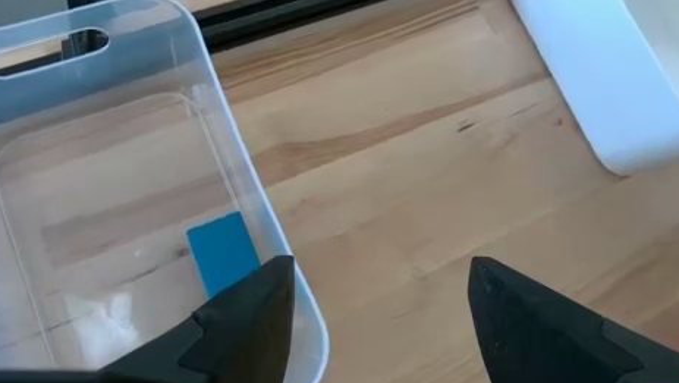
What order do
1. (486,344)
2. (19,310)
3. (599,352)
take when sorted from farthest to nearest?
(19,310)
(486,344)
(599,352)

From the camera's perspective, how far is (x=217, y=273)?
0.798 ft

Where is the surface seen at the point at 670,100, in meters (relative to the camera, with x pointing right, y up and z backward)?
(0.184, 0.050, -0.259)

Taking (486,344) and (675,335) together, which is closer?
(486,344)

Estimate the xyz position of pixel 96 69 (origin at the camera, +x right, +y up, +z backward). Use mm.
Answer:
(-132, 66, -259)

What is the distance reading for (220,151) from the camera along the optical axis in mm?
290

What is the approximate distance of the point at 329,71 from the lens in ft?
1.039

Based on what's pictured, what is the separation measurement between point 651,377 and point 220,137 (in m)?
0.264

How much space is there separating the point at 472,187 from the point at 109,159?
0.225m

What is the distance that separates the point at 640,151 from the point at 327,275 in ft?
0.694

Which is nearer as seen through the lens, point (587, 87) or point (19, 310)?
point (19, 310)

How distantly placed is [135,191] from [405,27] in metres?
0.209

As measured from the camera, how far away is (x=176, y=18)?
22.7 cm

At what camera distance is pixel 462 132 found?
0.321 m

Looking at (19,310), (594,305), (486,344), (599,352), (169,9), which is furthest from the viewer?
(594,305)

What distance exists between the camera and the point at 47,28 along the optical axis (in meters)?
0.215

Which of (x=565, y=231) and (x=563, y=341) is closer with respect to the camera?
(x=563, y=341)

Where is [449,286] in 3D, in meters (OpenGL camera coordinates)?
(0.068, -0.059, -0.292)

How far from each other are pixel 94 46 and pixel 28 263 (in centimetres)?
12.2

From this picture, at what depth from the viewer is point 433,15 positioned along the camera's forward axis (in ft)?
1.120

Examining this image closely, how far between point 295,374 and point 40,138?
20.0cm

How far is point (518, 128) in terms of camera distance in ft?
1.078

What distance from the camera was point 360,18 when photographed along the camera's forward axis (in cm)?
33.1
